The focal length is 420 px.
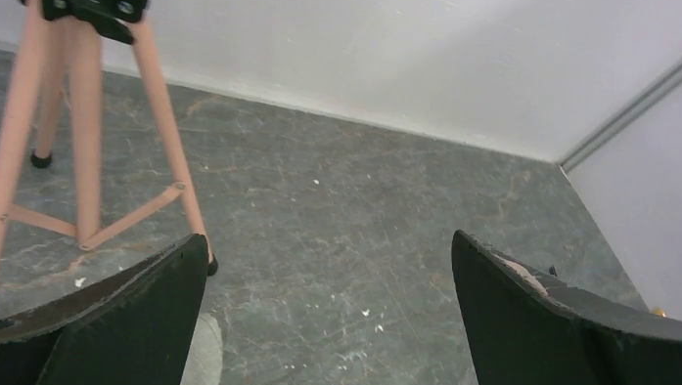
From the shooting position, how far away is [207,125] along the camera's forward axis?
59.8 centimetres

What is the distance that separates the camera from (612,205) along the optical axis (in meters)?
0.904

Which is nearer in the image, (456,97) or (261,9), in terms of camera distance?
(261,9)

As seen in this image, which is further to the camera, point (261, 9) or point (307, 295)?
point (261, 9)

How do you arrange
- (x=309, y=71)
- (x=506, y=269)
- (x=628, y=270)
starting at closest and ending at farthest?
(x=506, y=269)
(x=309, y=71)
(x=628, y=270)

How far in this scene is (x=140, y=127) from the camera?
1.793ft

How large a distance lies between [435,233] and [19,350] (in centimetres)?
63.4

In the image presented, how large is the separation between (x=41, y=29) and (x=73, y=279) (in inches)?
10.93

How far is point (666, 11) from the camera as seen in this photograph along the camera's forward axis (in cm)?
71.3

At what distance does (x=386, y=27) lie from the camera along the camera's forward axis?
641 millimetres

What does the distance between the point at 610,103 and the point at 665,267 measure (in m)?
0.339

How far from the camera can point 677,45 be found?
778mm

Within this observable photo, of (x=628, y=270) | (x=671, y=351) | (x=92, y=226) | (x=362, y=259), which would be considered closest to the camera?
(x=671, y=351)

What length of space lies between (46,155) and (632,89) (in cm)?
100.4

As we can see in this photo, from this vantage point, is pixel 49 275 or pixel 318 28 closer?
pixel 49 275

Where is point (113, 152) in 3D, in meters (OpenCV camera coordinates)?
(-0.277, -0.048, 0.506)

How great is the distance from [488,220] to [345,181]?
272 mm

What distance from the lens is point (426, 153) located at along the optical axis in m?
0.779

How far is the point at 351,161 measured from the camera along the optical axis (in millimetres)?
680

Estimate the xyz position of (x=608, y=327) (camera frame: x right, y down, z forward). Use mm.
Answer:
(44, 22, 70)

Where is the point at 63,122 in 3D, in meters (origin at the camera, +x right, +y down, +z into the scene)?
(-0.336, -0.085, 0.501)

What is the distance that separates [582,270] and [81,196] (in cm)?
78.7

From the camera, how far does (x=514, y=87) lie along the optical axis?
787 mm
